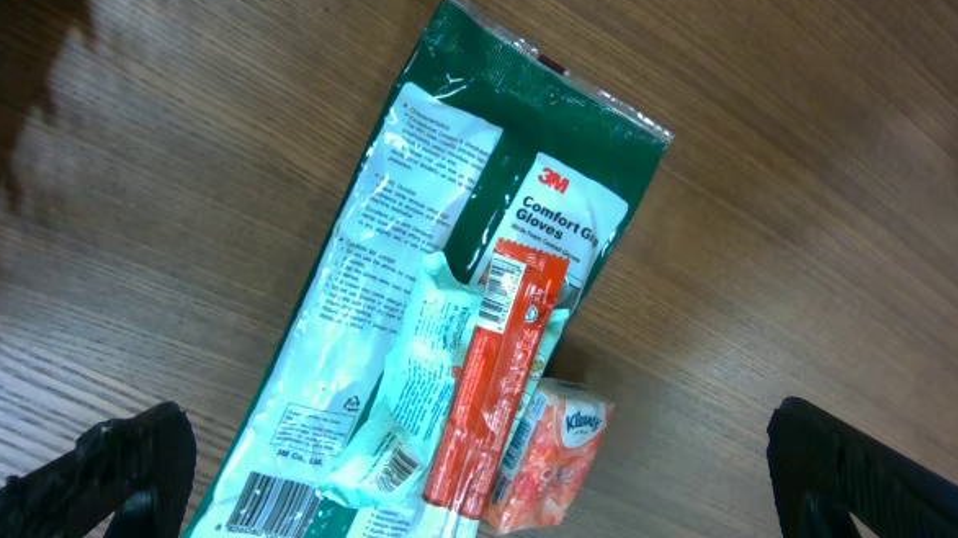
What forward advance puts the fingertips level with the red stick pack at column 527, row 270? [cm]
13.1
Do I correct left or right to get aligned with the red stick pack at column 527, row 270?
right
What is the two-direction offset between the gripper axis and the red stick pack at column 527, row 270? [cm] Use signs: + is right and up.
[1.5, -3.9]
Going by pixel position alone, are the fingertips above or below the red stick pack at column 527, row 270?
below
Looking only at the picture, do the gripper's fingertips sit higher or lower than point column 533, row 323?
lower
